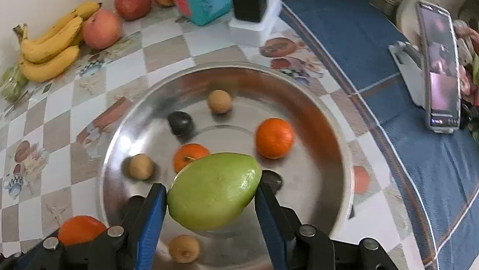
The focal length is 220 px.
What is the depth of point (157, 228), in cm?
9.6
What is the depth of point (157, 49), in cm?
31.7
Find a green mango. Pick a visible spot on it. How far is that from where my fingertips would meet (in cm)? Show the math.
Where the fingertips would meet: at (210, 193), depth ≈ 12.9 cm
Green mango: at (214, 187), depth ≈ 10.6 cm
Forward = object depth - fingertip depth = 10.6 - 12.9 = -2.3 cm
Right of the fingertips ≈ 0.2 cm
Down from the fingertips ≈ -0.9 cm
Distance = √(forward² + right² + down²) = √((-2.3)² + 0.2² + (-0.9)²) = 2.5 cm
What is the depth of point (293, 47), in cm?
27.2
